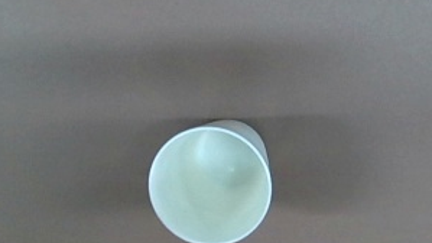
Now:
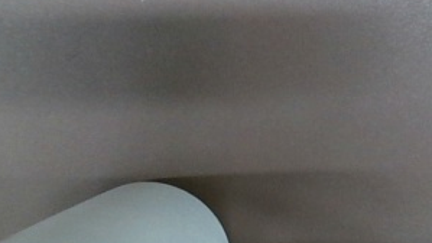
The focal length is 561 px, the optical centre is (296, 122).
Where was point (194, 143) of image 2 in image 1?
[249, 102]
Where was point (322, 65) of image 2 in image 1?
[309, 66]
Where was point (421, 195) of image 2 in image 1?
[354, 126]
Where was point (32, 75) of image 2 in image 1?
[173, 70]
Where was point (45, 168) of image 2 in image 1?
[177, 114]
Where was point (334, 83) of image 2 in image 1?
[314, 74]
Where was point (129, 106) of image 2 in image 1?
[219, 84]
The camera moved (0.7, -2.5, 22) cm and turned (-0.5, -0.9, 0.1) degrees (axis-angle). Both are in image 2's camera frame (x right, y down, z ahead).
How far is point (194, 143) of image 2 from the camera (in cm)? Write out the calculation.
Match in image 1: (249, 102)
Lens distortion: small
Corrected for the turn = (249, 102) rotated by (0.5, 0.9, -0.1) degrees = (258, 97)
Shift in x = 258 - 194 = 64 px
Pixels from centre = 258 - 296 = -38 px
Depth = (focal length · move right - pixels from centre · move ahead) / shift = (561 · 0.7 - (-38) · 22) / 64 = (392.7 - (-836)) / 64 = 1228.7 / 64 = 19.2 cm
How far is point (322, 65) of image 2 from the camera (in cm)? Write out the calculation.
Match in image 1: (309, 66)
Lens distortion: small
Corrected for the turn = (309, 66) rotated by (0.5, 0.9, -0.1) degrees = (318, 61)
Shift in x = 318 - 322 = -4 px, too small to triangulate
Depth by eye ≈ 18.4 cm
